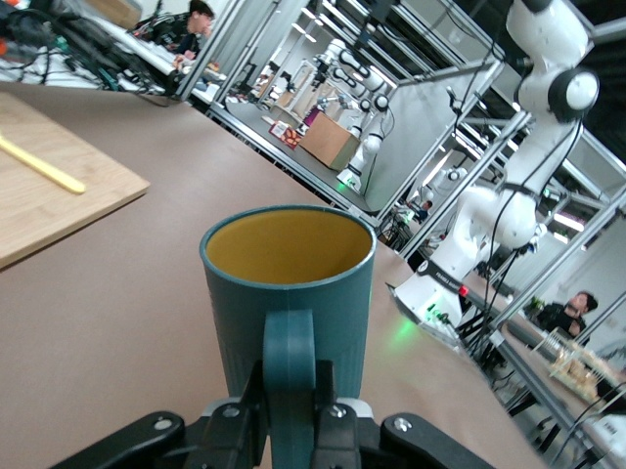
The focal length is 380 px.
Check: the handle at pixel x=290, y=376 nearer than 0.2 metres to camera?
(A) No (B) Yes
(B) Yes
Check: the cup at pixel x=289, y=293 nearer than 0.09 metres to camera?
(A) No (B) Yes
(A) No
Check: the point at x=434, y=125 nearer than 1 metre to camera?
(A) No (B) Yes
(A) No
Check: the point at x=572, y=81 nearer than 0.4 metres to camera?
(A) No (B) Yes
(A) No
